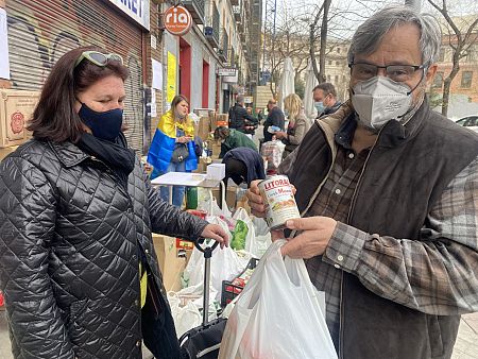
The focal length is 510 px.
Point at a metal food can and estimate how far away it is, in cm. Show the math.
Position in the image: (278, 201)
Edge pixels: (273, 176), (284, 227)
Apparent size = √((284 − 273)² + (227 − 176)²) = 52 px
Physical size ≈ 10.7 cm
Distance from the camera = focal length × physical size ÷ apparent size = 510 × 10.7 ÷ 52 = 104.9 cm
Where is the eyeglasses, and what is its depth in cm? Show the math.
Position in the image: (389, 71)
Edge pixels: (351, 71), (424, 68)
Apparent size = √((424 − 351)² + (71 − 68)²) = 73 px
Physical size ≈ 14.8 cm
Distance from the camera = focal length × physical size ÷ apparent size = 510 × 14.8 ÷ 73 = 103.4 cm
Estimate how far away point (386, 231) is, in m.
1.011
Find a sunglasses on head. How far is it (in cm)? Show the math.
Position in the image: (99, 57)
Edge pixels: (79, 57), (122, 58)
Apparent size = √((122 − 79)² + (58 − 57)²) = 43 px
Physical size ≈ 10.6 cm
Distance from the camera = focal length × physical size ÷ apparent size = 510 × 10.6 ÷ 43 = 125.7 cm
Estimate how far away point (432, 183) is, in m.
0.969
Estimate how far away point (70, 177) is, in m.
1.173
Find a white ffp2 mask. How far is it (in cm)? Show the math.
Position in the image: (380, 101)
Edge pixels: (353, 104), (410, 97)
Apparent size = √((410 − 353)² + (104 − 97)²) = 57 px
Physical size ≈ 11.8 cm
Distance from the camera = focal length × physical size ÷ apparent size = 510 × 11.8 ÷ 57 = 105.6 cm
